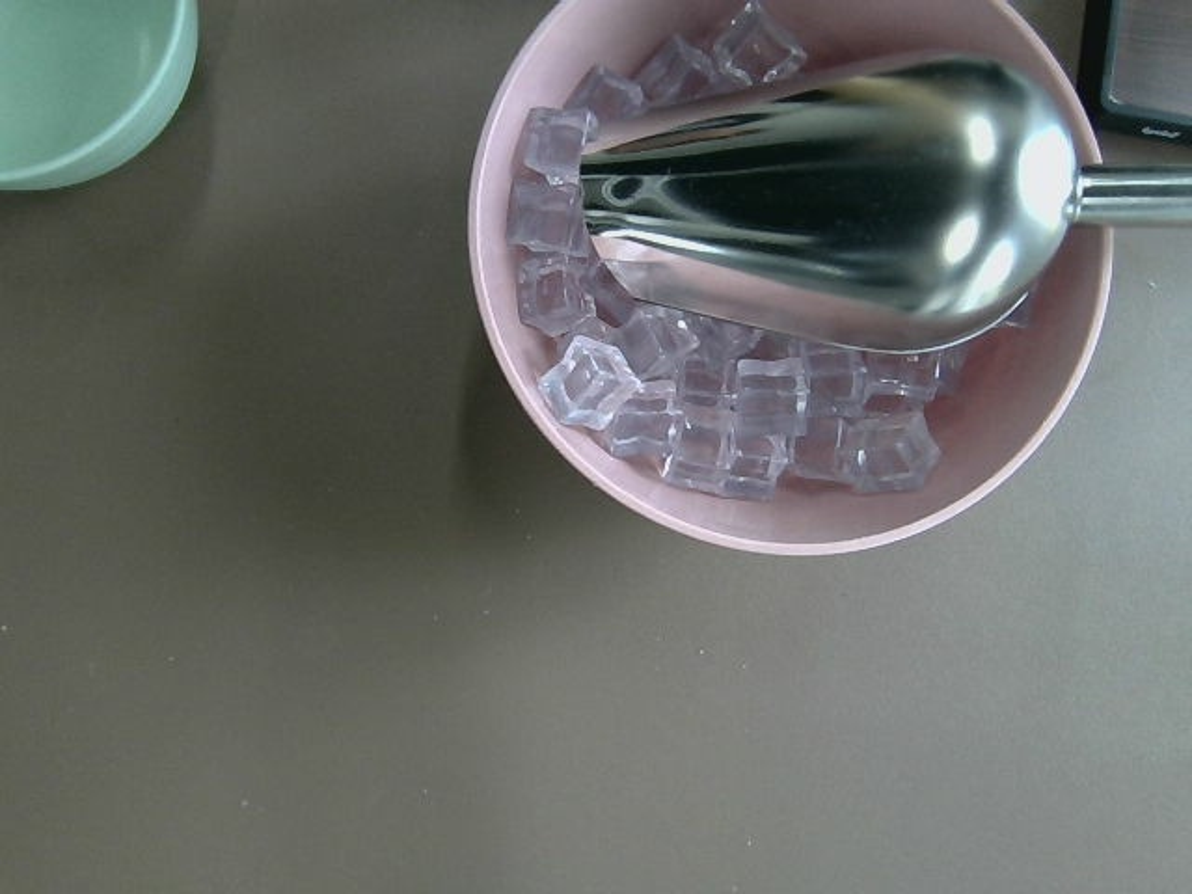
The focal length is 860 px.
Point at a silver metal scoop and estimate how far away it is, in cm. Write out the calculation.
Pixel: (883, 205)
Endpoints: (860, 68), (923, 348)
Apparent span = sqrt((923 - 860)**2 + (348 - 68)**2) = 287 px
Actual span ~ 8.7 cm
Distance = focal length * actual span / apparent span = 860 * 8.7 / 287 = 26.1 cm
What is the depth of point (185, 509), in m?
0.339
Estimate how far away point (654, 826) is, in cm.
34.3
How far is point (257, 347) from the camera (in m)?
0.343
